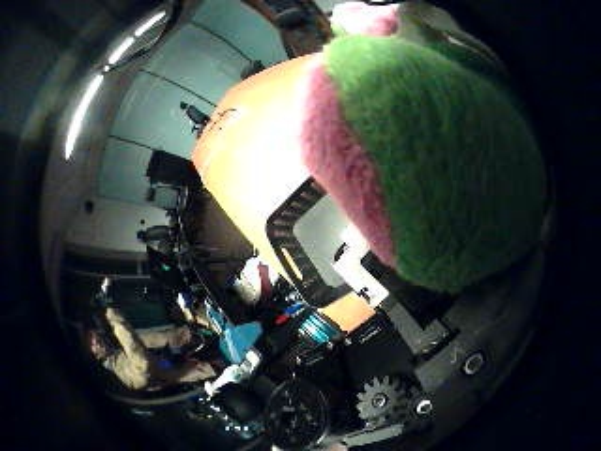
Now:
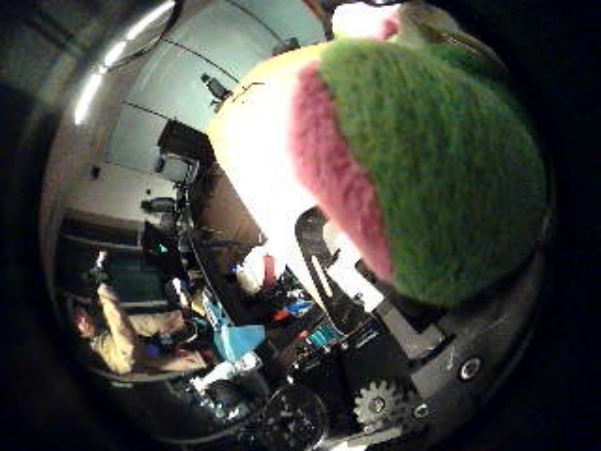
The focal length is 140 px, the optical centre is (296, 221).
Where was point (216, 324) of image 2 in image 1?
[220, 330]
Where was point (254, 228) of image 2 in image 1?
[245, 243]
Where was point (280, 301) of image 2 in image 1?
[279, 306]
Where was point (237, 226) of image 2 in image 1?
[230, 244]
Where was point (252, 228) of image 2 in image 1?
[243, 243]
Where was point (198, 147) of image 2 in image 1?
[184, 175]
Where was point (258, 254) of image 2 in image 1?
[252, 265]
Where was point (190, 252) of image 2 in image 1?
[190, 269]
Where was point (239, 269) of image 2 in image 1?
[237, 282]
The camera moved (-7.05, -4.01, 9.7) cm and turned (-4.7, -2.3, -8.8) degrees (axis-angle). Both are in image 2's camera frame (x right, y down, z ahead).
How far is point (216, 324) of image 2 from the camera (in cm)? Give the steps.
Same point in image 1: (220, 330)
Lens distortion: too large to triangulate
Depth ≈ 52.1 cm
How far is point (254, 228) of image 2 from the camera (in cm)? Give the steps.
Same point in image 1: (245, 243)
Lens distortion: small
With the camera's turn undone = (245, 243) rotated by (4.7, 2.3, 8.8) degrees = (250, 224)
Disparity in x = 250 − 254 = -4 px, too small to triangulate
Depth ≈ 182.6 cm
